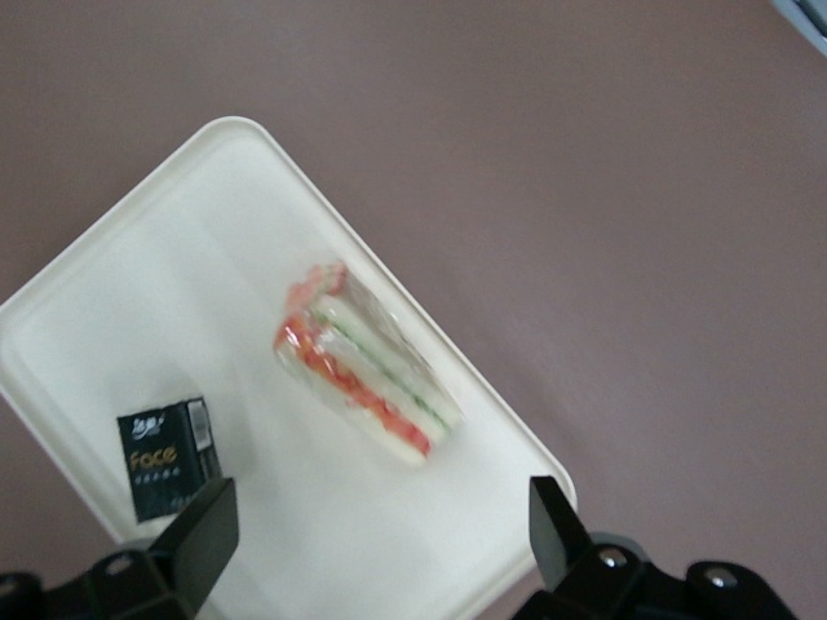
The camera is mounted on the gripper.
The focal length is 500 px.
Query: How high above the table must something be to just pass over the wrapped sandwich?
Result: Its top is 8.8 cm up.
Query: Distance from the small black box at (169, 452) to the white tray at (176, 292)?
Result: Somewhere around 11.3 cm.
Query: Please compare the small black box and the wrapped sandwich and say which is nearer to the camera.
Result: Closer: the wrapped sandwich
